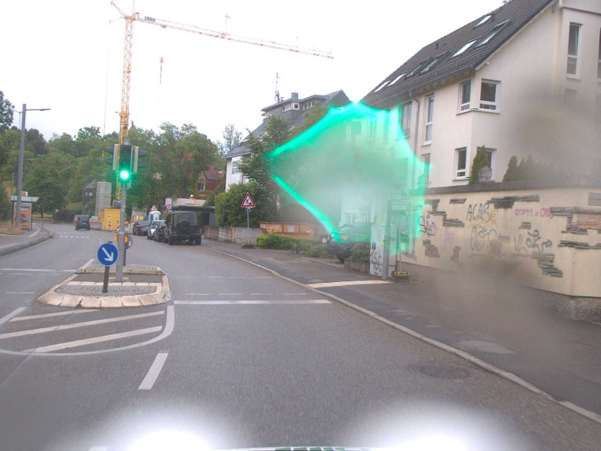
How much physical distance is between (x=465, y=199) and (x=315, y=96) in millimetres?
44964

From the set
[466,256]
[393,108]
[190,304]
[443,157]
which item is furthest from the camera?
[393,108]

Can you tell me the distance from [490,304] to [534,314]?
4.34 ft

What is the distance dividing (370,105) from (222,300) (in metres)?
25.9

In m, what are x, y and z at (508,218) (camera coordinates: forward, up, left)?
(11.84, 0.13, -4.03)

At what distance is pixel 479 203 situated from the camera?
42.3ft

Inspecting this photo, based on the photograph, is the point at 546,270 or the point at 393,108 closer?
the point at 546,270

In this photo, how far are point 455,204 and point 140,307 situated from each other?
7.39 metres

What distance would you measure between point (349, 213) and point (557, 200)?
29.0 metres

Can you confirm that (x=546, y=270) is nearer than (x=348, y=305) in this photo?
Yes

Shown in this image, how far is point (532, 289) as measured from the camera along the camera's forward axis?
1080 centimetres

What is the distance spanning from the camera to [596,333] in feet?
28.1

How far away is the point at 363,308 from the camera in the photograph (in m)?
11.0

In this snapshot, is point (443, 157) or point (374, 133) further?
point (374, 133)

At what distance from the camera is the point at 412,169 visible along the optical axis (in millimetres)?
30891

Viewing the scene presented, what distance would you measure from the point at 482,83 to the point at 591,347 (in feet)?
65.5

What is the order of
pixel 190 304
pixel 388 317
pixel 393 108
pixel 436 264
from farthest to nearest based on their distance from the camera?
pixel 393 108, pixel 436 264, pixel 190 304, pixel 388 317

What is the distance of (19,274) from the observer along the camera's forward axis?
52.5ft

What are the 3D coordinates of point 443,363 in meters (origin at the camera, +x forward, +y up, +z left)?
(6.95, -1.50, -1.63)

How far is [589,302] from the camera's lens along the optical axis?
9.90 meters

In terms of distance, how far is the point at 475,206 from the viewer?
1306 cm

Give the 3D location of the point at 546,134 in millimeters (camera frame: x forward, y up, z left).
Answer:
(26808, 3804, -10825)

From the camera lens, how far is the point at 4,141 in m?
64.8
